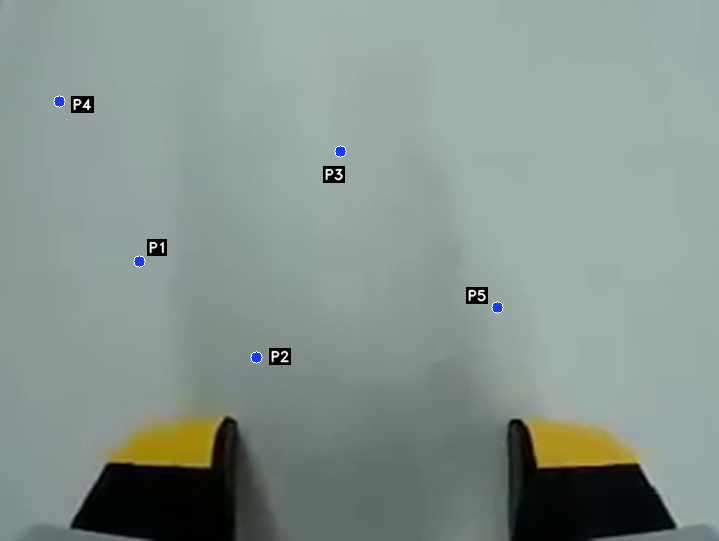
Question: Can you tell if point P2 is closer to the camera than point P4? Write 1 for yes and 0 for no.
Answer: 1

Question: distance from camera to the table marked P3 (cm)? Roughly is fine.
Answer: Maybe 15 centimetres.

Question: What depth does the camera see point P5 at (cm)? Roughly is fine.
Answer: The camera is 14 centimetres from point P5.

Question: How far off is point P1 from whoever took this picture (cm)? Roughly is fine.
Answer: 14 centimetres from the camera.

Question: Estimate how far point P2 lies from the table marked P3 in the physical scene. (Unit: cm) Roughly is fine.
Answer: roughly 7 centimetres

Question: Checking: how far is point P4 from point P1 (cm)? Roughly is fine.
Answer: Approximately 8 centimetres.

